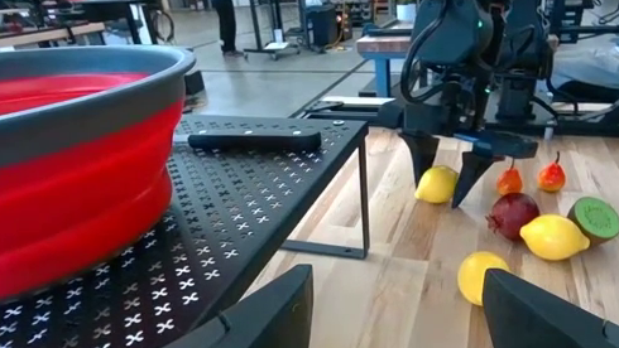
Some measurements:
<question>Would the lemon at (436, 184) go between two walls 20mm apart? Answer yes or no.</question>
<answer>No</answer>
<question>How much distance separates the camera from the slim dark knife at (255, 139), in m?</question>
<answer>Roughly 0.305m.</answer>
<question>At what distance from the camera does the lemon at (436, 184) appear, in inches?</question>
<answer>The depth is 19.1in.</answer>
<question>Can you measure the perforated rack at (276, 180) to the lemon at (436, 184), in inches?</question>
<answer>Somewhere around 10.4in.</answer>
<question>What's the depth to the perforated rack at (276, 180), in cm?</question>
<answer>That's 26.4cm.</answer>
